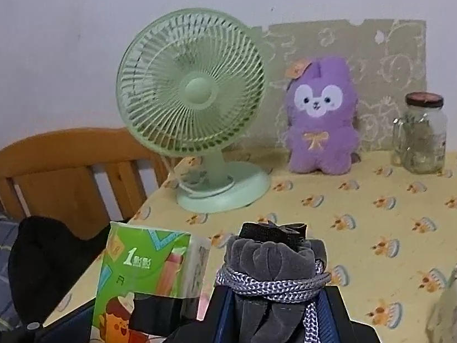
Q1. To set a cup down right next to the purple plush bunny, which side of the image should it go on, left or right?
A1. right

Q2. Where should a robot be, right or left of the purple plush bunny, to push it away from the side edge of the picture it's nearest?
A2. right

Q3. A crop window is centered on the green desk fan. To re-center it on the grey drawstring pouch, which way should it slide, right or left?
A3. right

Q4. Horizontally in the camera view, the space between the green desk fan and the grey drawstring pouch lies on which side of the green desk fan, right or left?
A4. right

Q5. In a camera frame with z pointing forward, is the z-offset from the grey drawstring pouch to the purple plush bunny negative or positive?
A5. positive

